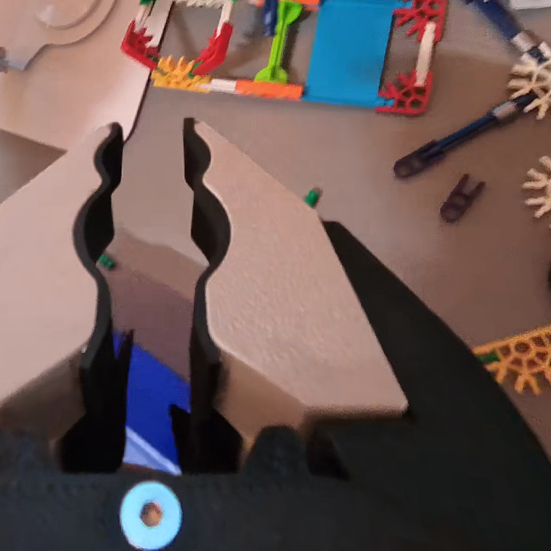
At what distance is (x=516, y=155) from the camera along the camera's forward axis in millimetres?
260

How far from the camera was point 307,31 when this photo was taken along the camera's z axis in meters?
0.274

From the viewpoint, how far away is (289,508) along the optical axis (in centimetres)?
5.7

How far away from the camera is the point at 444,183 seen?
26.7 cm

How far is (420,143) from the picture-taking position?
26.8 centimetres

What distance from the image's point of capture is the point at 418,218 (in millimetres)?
271

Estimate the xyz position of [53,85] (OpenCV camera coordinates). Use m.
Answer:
(-0.159, -0.138, 0.308)

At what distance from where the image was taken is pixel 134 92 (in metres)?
0.295

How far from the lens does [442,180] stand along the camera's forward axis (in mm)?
267

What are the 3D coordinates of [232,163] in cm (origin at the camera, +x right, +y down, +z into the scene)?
(-1.0, -2.7, 11.0)

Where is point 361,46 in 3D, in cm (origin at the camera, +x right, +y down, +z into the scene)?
(4.5, -12.7, 26.4)

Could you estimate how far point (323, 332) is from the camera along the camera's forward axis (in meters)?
0.080
